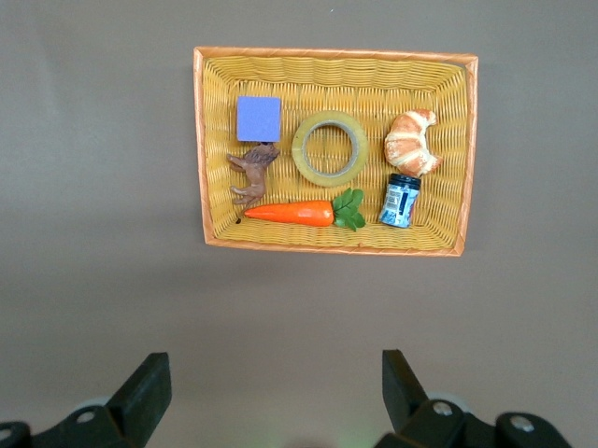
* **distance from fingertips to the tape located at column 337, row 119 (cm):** 43.8
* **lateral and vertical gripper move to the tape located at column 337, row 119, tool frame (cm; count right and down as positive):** (6.9, -17.4)
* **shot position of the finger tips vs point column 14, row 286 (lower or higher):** lower
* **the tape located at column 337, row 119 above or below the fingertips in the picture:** above
